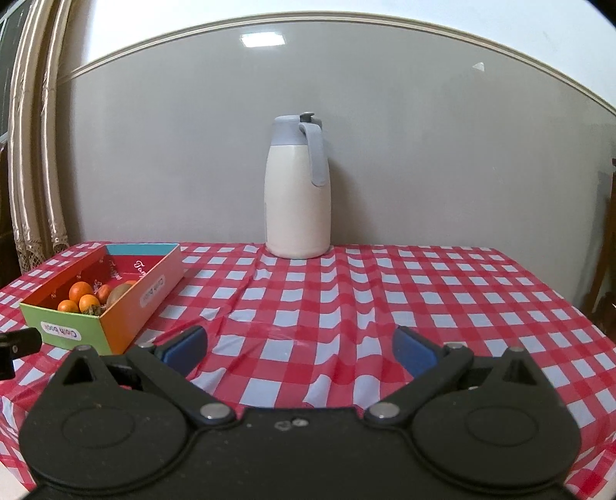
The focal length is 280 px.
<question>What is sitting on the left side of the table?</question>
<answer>It is an open, colorful box with some fruit inside.</answer>
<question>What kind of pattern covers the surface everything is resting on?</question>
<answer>The surface is covered with a red and white checkered cloth.</answer>
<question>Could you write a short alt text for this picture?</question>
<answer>A robot gripper faces a checkered table holding a pale jug and an open box of fruit.</answer>
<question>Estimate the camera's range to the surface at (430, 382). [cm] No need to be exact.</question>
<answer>approx. 7 cm</answer>
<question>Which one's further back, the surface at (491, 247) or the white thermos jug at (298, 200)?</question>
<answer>the surface at (491, 247)</answer>
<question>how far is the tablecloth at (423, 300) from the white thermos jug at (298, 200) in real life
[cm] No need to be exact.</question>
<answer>approx. 27 cm</answer>
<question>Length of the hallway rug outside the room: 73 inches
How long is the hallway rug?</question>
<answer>73 inches</answer>
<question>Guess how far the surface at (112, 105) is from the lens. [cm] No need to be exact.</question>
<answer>approx. 58 cm</answer>
